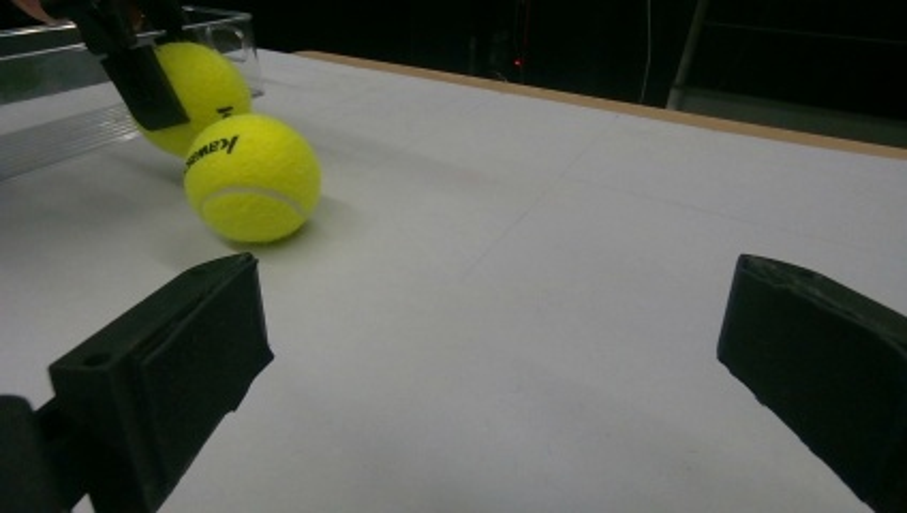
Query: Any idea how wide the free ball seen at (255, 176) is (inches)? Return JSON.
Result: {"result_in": 2.4}
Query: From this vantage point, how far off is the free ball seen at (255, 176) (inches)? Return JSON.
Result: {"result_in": 8.5}
